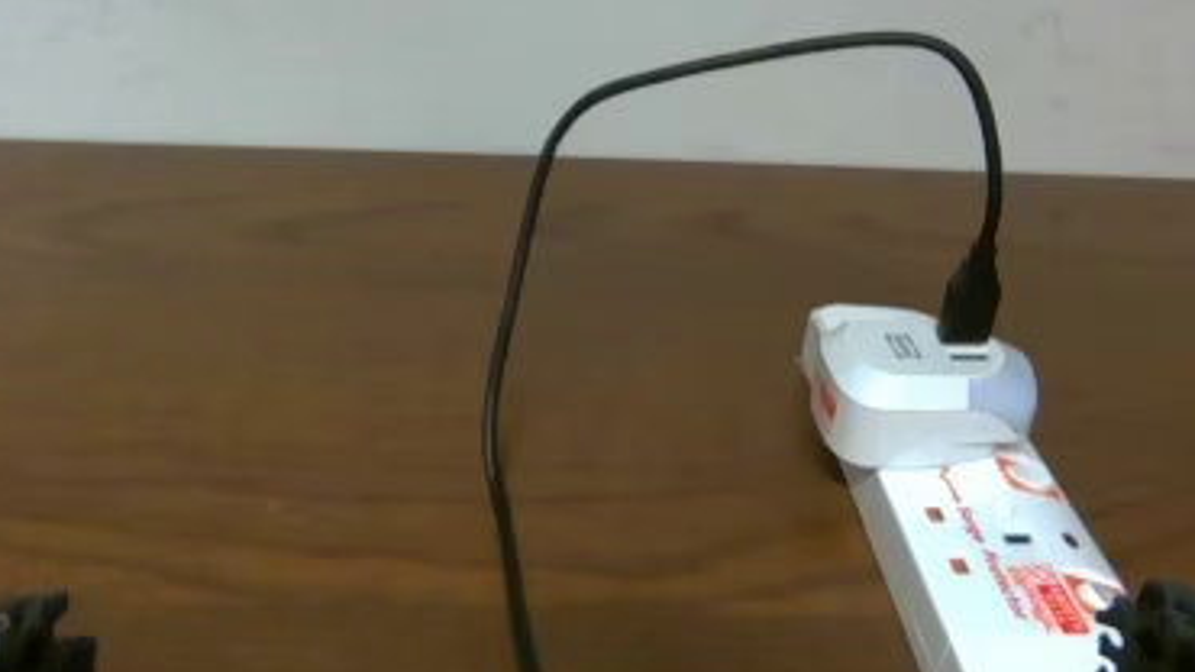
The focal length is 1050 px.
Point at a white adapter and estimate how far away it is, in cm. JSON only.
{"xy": [999, 573], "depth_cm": 30.7}
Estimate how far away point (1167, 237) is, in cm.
56.4
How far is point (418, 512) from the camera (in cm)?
36.0
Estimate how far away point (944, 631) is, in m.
0.293
